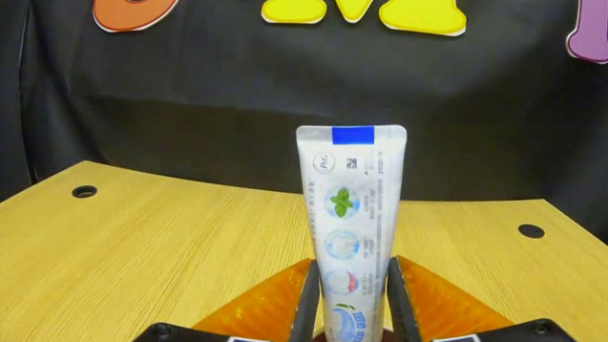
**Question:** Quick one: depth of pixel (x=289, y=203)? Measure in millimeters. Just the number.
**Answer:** 525

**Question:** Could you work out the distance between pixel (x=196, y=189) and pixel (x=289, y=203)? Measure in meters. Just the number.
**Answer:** 0.177

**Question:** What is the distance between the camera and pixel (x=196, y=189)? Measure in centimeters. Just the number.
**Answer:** 54.2

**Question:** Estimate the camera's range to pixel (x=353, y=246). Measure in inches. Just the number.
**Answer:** 4.5

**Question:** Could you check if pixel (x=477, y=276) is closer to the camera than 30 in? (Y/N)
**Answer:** Y.

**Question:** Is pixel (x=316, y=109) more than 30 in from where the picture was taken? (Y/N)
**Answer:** N.

